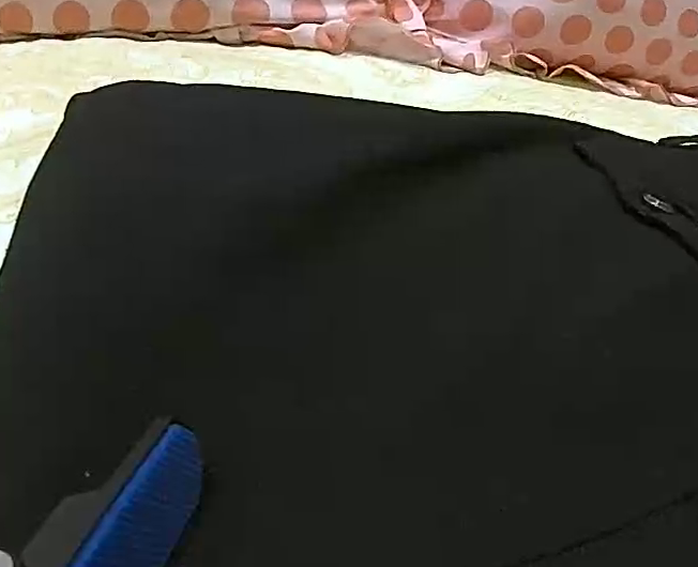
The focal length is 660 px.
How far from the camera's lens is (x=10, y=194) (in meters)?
0.219

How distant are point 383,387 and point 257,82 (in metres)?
0.277

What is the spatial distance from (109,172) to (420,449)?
128 mm

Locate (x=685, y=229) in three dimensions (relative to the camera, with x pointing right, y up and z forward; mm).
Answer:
(117, 19, 208)

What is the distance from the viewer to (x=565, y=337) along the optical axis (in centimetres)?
16.0

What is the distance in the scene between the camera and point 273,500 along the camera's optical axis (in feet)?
0.382

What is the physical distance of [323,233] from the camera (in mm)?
181

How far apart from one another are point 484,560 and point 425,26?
44.2cm

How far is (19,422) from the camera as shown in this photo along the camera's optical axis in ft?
0.397

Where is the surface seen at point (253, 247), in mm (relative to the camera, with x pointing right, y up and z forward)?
(-25, 9, 172)

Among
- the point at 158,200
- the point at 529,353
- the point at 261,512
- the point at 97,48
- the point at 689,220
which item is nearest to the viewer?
the point at 261,512

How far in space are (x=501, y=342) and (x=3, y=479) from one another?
0.117 metres

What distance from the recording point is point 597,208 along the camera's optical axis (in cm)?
21.7

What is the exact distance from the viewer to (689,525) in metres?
0.109

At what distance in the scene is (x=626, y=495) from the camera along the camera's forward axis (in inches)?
4.73

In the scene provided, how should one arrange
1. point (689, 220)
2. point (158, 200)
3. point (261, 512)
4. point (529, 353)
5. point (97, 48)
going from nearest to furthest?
point (261, 512)
point (529, 353)
point (158, 200)
point (689, 220)
point (97, 48)

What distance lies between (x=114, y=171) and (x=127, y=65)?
0.690 feet

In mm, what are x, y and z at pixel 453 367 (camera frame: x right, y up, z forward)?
(24, -19, 149)

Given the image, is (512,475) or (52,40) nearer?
(512,475)

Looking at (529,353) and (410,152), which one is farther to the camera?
(410,152)

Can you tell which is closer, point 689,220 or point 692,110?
point 689,220

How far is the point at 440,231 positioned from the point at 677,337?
75mm

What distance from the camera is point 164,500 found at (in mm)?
101
